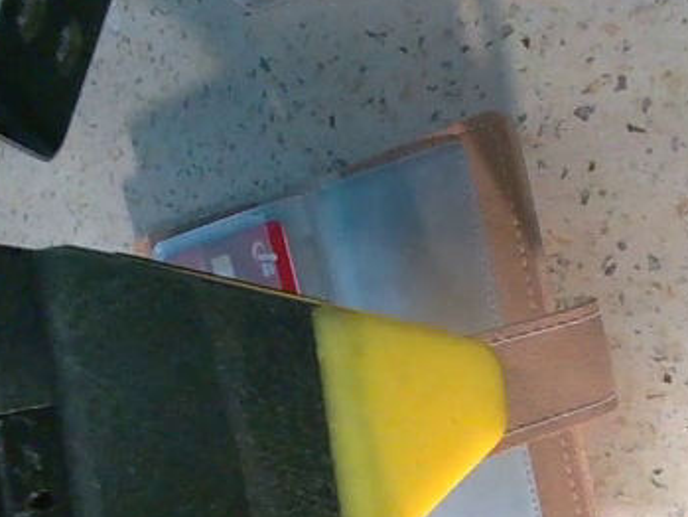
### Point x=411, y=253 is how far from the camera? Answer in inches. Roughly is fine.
About 7 inches.

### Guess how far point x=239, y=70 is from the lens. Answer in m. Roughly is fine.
About 0.23 meters.

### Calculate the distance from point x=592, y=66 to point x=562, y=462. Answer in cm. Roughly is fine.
About 9 centimeters.

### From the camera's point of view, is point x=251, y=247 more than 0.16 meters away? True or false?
True.

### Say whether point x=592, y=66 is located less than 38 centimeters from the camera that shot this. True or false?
True.

